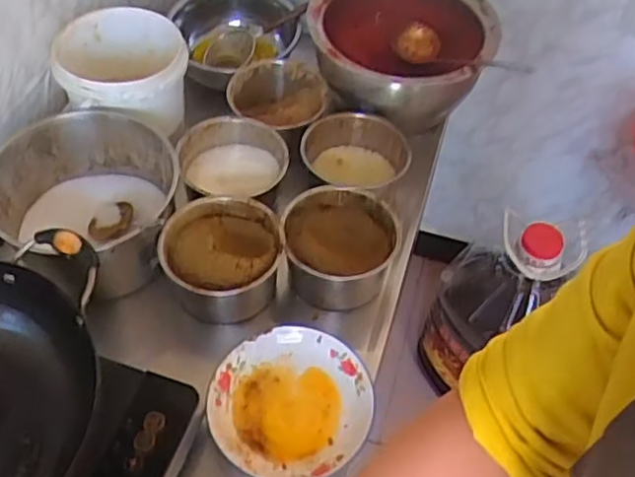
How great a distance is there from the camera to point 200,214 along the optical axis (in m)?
0.847

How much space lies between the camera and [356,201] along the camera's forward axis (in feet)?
2.860

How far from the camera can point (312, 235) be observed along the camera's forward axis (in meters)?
0.861

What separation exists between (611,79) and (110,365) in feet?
2.756

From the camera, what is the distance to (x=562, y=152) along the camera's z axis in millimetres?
1210

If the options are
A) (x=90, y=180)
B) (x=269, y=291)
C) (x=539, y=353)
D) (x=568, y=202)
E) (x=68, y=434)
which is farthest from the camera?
(x=568, y=202)

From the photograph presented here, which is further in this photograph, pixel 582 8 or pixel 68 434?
pixel 582 8

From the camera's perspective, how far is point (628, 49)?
1010 millimetres

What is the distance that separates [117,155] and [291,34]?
0.331m

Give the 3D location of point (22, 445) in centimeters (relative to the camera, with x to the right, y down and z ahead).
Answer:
(-29.4, 20.7, 67.2)

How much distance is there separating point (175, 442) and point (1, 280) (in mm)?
245

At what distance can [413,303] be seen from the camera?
63.45 inches

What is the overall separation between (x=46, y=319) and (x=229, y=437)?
0.755 ft

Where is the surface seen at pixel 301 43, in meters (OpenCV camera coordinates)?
(-0.025, -0.303, 1.049)

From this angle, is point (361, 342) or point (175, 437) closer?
point (175, 437)

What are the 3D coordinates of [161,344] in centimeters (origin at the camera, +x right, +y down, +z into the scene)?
(-19.8, 13.4, 85.5)

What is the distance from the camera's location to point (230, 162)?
3.071ft

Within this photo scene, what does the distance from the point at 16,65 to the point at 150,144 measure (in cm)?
20.2

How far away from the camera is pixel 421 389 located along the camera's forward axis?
60.81 inches

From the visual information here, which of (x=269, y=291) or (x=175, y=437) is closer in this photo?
(x=175, y=437)

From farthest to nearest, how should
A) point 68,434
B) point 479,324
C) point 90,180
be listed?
point 479,324, point 90,180, point 68,434

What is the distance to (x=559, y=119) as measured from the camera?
1.155m

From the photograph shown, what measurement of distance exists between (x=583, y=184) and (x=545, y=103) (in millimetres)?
205
